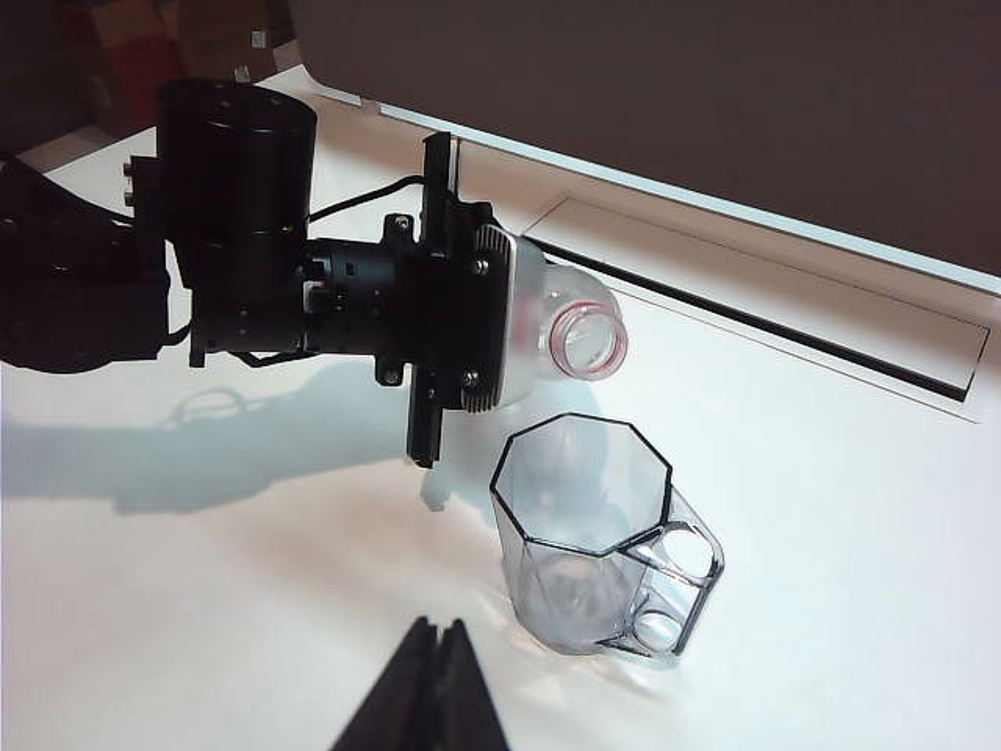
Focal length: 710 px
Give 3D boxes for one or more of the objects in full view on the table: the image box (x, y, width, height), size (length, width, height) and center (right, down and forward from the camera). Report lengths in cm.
1. clear plastic mug: [491, 413, 233, 244], [11.4, 8.6, 10.4], [5.7, 8.2, 35.4] cm

